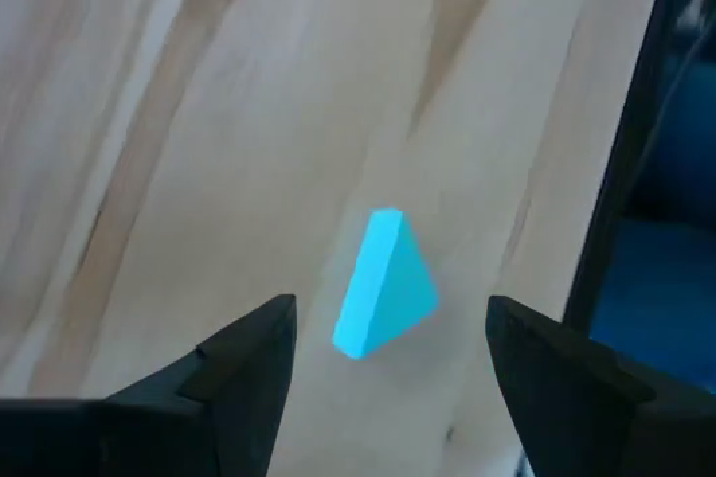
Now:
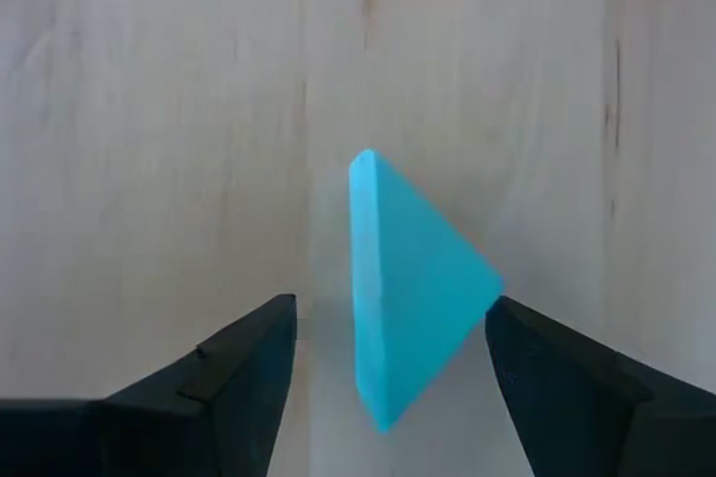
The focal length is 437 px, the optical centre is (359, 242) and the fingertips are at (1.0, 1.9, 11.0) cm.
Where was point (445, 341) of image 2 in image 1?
[406, 326]
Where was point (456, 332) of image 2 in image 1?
[409, 322]
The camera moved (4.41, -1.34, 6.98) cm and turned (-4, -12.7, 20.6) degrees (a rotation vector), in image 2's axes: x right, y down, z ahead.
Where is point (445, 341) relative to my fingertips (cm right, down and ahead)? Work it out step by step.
Same point in image 1: (406, 326)
Lens distortion: small
Corrected for the turn = (406, 326) rotated by (4, 12.7, -20.6) degrees = (528, 258)
Parallax in x = 528 - 445 = 83 px
Pixels from centre = 528 - 359 = 169 px
Depth = (focal length · move right - pixels from centre · move ahead) / parallax = (437 · 4.41 - 169 · 6.98) / 83 = (1927.17 - 1179.62) / 83 = 747.55 / 83 = 9.0 cm
Right of the camera = (x - centre x) · depth / focal length = (445 - 359) · 9.0 / 437 = 1.8 cm
Down from the camera = (y - centre y) · depth / focal length = (341 - 242) · 9.0 / 437 = 2.0 cm
Offset = (right, down, depth) - fingertips = (1.8, 2.0, 9.0) - (1.0, 1.9, 11.0) = (0.8, 0.1, -2.0) cm
Between the fingers? yes
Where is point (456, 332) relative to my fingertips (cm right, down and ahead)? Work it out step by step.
Same point in image 1: (409, 322)
Lens distortion: small
Corrected for the turn = (409, 322) rotated by (4, 12.7, -20.6) degrees = (530, 253)
Parallax in y = 253 - 332 = -79 px
Pixels from centre = 253 - 242 = 11 px
Depth = (focal length · move down - pixels from centre · move ahead) / parallax = (437 · (-1.34) - 11 · 6.98) / (-79) = (-585.58 - 76.78) / (-79) = -662.36 / (-79) = 8.4 cm
Right of the camera = (x - centre x) · depth / focal length = (456 - 359) · 8.4 / 437 = 1.9 cm
Down from the camera = (y - centre y) · depth / focal length = (332 - 242) · 8.4 / 437 = 1.7 cm
Offset = (right, down, depth) - fingertips = (1.9, 1.7, 8.4) - (1.0, 1.9, 11.0) = (0.9, -0.2, -2.6) cm
Between the fingers? maybe
